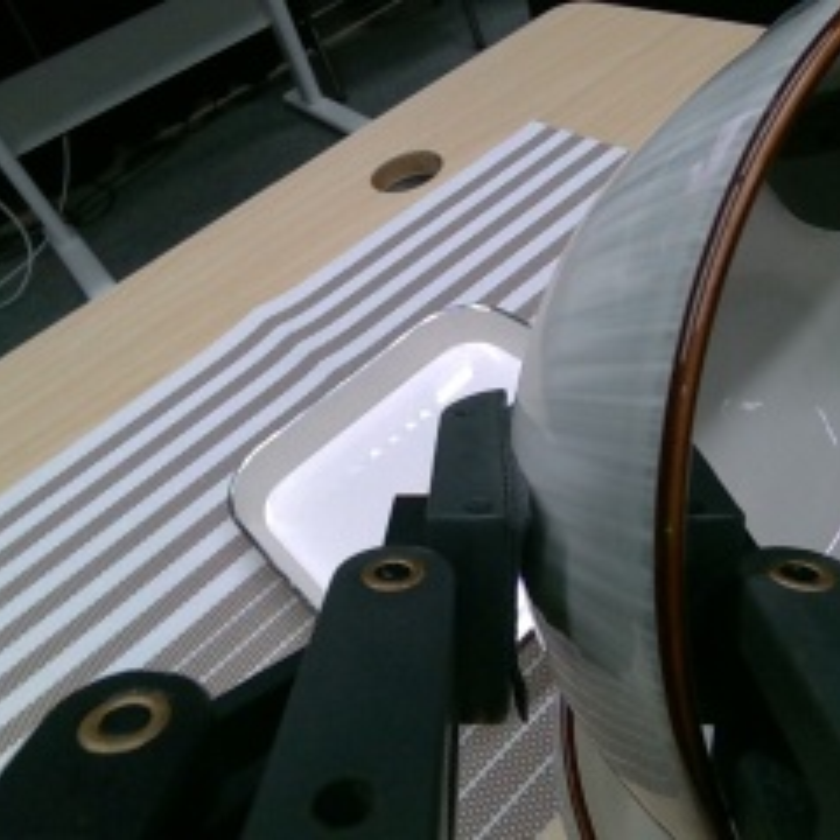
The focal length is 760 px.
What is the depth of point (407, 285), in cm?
41.9
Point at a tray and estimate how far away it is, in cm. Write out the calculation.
Location: (358, 460)
Edge pixels: (264, 552), (490, 312)
Apparent span = √((490 − 264)² + (552 − 312)²) = 330 px
Real span ≈ 14.9 cm
Distance from the camera = focal length × real span ÷ apparent span = 760 × 14.9 ÷ 330 = 34.3 cm
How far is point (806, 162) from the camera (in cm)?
9.4
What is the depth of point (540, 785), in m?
0.23
